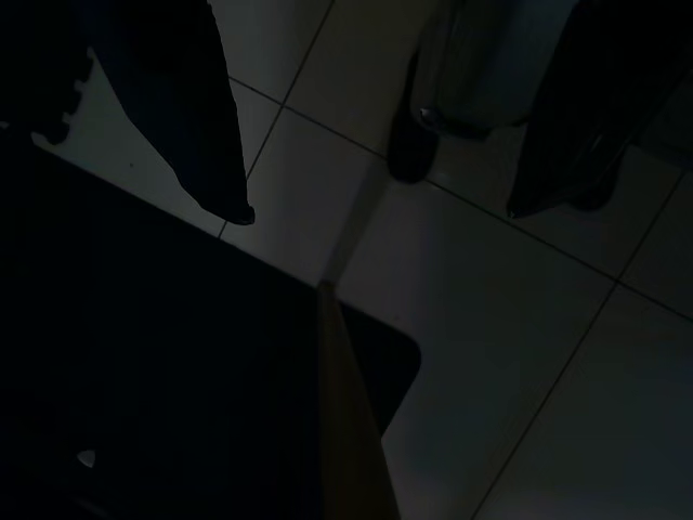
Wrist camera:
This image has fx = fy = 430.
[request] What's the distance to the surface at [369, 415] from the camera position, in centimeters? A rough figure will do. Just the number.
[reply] 38
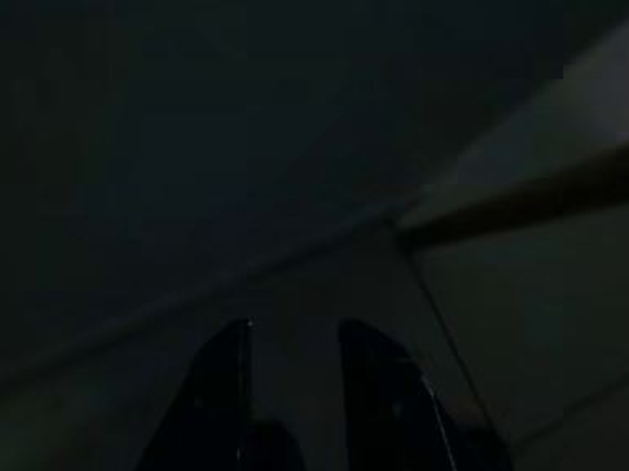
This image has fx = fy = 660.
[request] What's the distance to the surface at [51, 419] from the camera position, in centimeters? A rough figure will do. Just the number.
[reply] 55
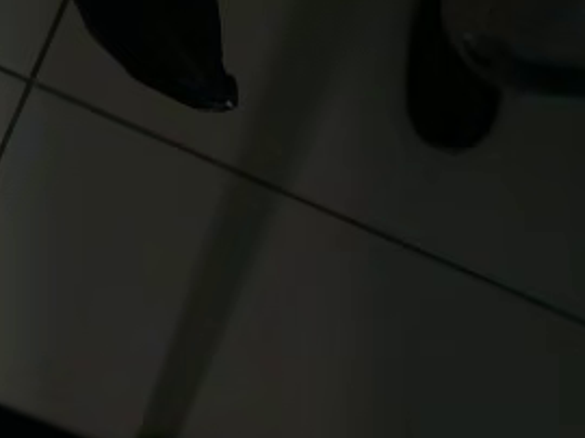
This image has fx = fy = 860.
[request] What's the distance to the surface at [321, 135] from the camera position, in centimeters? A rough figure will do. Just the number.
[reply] 65
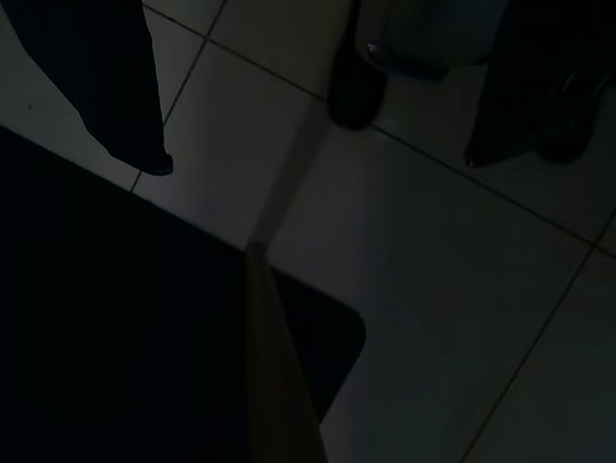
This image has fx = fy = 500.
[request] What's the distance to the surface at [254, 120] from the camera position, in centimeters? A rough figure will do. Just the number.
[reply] 66
